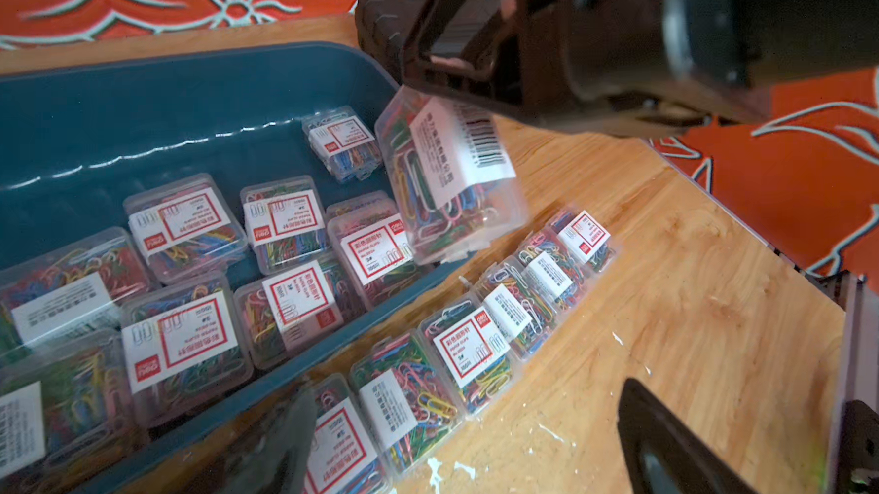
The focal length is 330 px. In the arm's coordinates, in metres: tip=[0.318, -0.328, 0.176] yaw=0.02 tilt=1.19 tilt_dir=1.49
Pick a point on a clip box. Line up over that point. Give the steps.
Clip box: at (452, 184)
Going straight down, the gripper lands at: (409, 454)
Offset right in the picture ≈ -0.006 m (measured in the arm's xy plane; from this camera angle, the point appears right of the landing spot)
Offset up in the picture ≈ 0.080 m
Picture right, in the arm's axes = (cos(yaw), sin(yaw)) = (cos(0.02), sin(0.02)) = (1.000, 0.020)
Picture up, in the arm's axes = (-sin(yaw), cos(yaw)) = (-0.020, 1.000)
Move = offset right × picture right + offset up × picture up = -0.006 × (1.000, 0.020) + 0.080 × (-0.020, 1.000) = (-0.008, 0.080) m
Goal = tip + move = (0.318, -0.328) + (-0.008, 0.080) = (0.310, -0.248) m
Distance to move = √((-0.008)² + 0.080²) = 0.080 m
Already lined up (within 0.02 m)? 0.080 ≥ 0.02, so no
